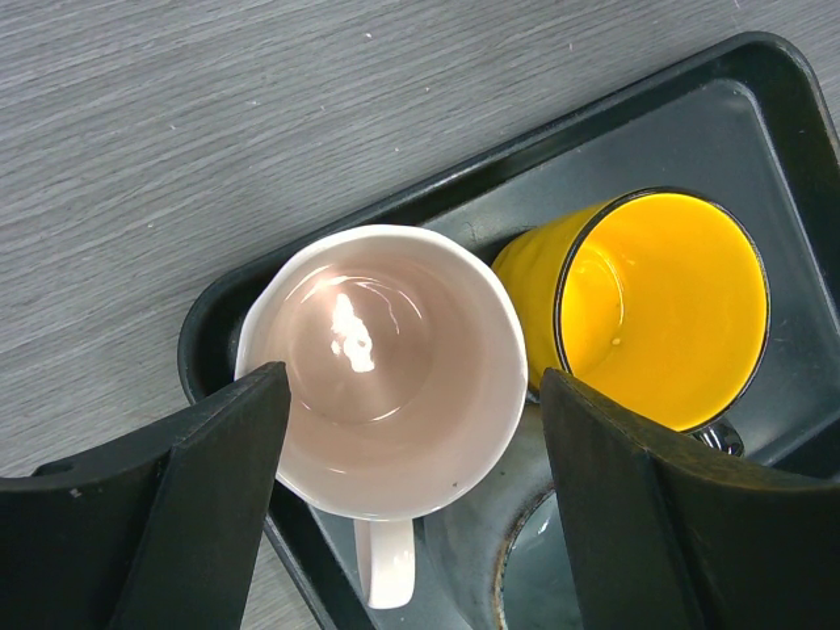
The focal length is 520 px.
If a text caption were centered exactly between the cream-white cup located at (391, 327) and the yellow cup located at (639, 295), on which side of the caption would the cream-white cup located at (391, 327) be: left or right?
left
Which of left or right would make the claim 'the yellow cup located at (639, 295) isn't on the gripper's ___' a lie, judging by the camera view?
right
